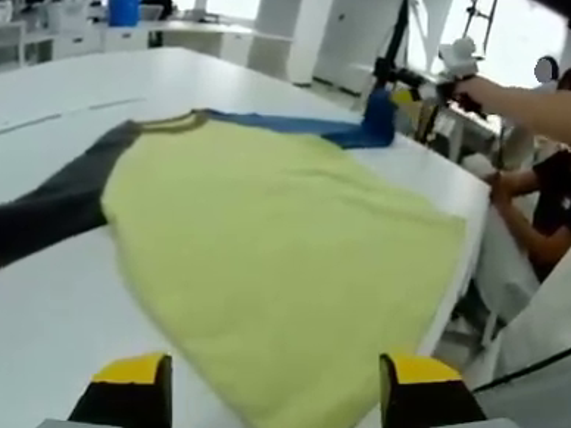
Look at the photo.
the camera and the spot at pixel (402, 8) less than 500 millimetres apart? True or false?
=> False.
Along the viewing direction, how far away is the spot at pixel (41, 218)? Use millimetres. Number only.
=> 195
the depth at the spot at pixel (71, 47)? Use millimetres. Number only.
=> 1603
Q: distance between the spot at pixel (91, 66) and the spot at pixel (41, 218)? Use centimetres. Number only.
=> 69.5
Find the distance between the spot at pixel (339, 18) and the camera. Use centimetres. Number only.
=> 409.2
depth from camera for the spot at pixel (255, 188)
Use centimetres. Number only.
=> 31.9
